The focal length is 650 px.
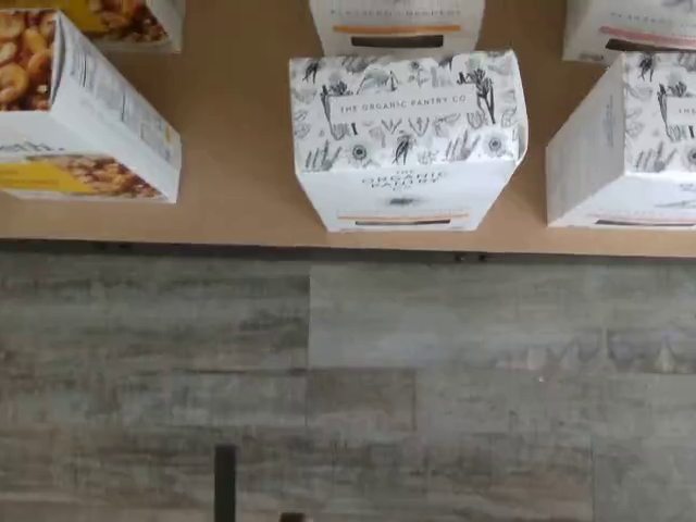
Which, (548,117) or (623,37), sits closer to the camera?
(623,37)

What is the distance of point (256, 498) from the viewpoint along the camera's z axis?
1.892 feet

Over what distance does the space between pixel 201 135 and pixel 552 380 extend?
0.36m

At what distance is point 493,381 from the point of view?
57.6 centimetres

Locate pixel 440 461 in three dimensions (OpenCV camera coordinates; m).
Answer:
(0.073, 0.163, 0.570)

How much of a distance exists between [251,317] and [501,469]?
25.7 cm

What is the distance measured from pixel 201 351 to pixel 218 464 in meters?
0.10

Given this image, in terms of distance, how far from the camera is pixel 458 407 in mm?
575

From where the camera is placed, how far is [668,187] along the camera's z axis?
0.36m

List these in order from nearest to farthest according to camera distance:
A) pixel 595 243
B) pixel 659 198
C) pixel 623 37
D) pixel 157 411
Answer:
1. pixel 659 198
2. pixel 623 37
3. pixel 595 243
4. pixel 157 411

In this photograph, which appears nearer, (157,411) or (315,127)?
(315,127)

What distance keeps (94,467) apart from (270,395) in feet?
0.56

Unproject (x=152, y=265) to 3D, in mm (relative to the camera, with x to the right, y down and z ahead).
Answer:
(-190, -7, 609)

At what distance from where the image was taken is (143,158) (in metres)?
0.46

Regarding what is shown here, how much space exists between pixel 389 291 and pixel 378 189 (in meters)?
0.22

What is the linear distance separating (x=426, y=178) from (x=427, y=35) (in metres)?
0.17

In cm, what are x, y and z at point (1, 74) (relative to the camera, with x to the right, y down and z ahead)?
(-18.6, -10.4, 34.4)

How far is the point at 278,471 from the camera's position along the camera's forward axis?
0.58 m

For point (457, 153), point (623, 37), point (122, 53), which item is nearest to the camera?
point (457, 153)

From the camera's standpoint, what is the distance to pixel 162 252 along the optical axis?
1.996 feet

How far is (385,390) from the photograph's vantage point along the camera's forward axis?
58.1 centimetres

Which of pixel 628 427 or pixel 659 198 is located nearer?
pixel 659 198

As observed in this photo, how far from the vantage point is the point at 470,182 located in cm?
38.1
